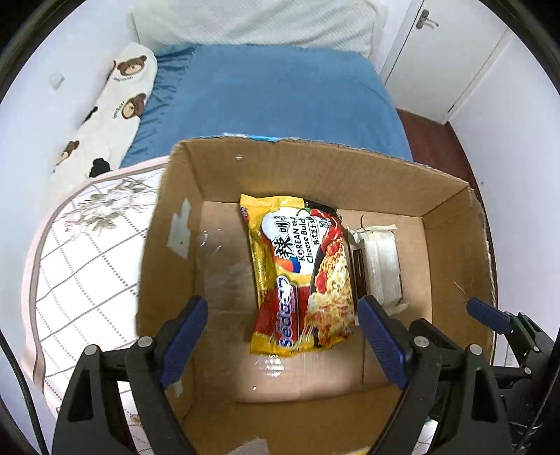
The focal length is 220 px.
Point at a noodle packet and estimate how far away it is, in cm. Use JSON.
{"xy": [296, 239], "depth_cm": 21.5}
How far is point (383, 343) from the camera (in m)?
0.076
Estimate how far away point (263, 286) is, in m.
0.216
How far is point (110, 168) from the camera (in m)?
0.604
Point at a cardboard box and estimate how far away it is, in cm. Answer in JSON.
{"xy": [335, 398], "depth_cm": 19.1}
